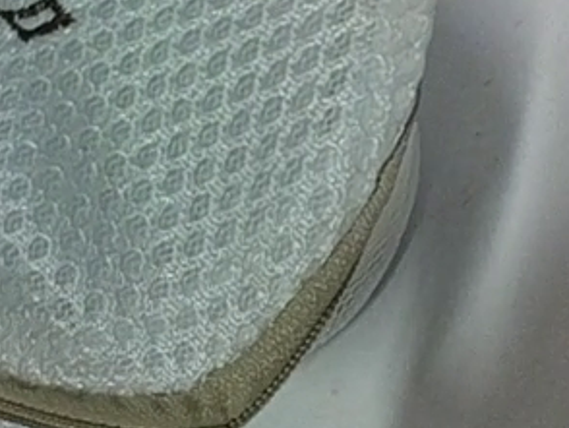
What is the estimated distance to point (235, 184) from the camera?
0.286ft

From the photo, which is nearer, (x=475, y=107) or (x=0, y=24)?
(x=0, y=24)

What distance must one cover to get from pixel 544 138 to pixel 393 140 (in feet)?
0.62

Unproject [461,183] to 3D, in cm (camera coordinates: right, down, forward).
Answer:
(7.0, -1.1, 25.5)

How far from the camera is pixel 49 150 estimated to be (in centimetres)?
9.3

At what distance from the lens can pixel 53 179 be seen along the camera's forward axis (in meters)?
0.09

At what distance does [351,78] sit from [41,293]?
0.170 ft

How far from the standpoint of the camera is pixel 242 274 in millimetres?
84

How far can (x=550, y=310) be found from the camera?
0.22m

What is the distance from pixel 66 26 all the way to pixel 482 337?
0.18 m

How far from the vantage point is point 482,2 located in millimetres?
287

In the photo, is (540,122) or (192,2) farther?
(540,122)

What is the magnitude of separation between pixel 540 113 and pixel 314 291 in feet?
0.68

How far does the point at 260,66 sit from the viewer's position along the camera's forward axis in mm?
89

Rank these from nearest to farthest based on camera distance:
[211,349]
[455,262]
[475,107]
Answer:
[211,349]
[455,262]
[475,107]

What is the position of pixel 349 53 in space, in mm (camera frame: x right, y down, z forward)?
(9, -21, 87)

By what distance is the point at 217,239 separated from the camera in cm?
8.6

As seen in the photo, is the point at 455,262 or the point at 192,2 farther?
the point at 455,262

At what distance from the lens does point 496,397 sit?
0.22 metres

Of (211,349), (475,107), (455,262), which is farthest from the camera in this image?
(475,107)

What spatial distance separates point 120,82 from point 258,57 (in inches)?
0.80

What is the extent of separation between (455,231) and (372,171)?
0.17 metres

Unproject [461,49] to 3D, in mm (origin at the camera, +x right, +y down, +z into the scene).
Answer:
(79, -70, 280)
